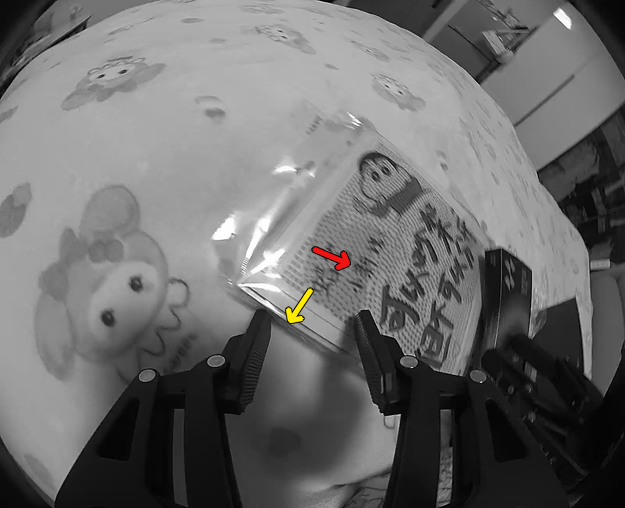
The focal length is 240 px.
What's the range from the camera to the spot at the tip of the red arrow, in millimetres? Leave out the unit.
119
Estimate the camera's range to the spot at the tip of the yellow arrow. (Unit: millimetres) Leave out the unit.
105
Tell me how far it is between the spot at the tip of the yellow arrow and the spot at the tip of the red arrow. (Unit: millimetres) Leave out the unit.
40
